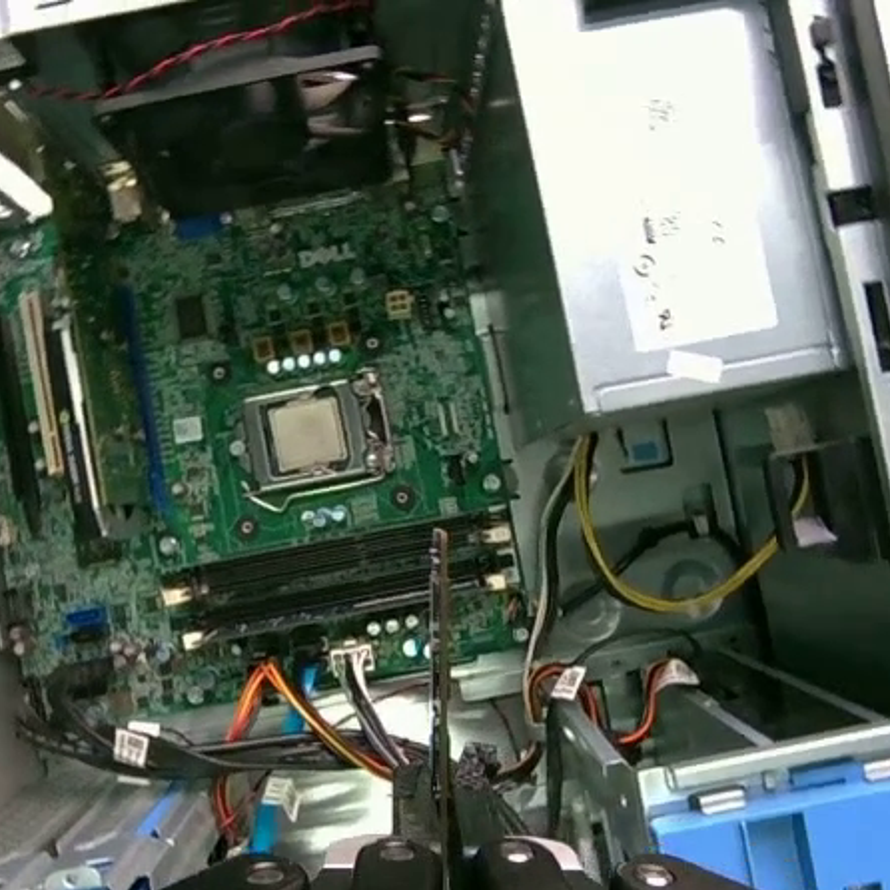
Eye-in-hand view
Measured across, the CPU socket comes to 4.7 centimeters.
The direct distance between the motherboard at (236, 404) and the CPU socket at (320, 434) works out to 4.4 centimeters.
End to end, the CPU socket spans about 6.6 centimeters.
